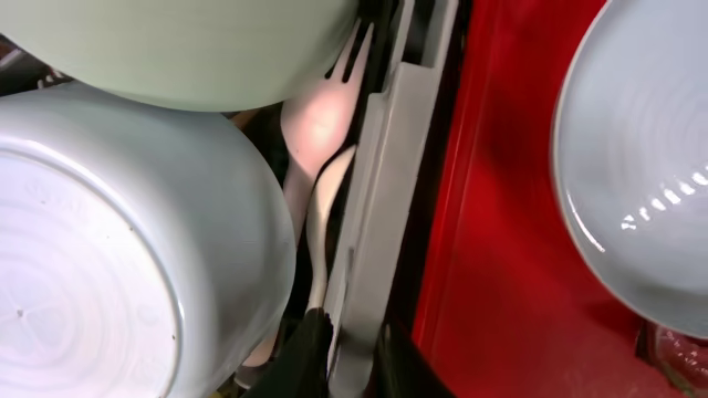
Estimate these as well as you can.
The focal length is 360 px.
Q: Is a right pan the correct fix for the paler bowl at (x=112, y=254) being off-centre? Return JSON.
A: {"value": "no"}
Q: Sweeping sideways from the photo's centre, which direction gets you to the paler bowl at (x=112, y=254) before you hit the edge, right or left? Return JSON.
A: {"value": "left"}
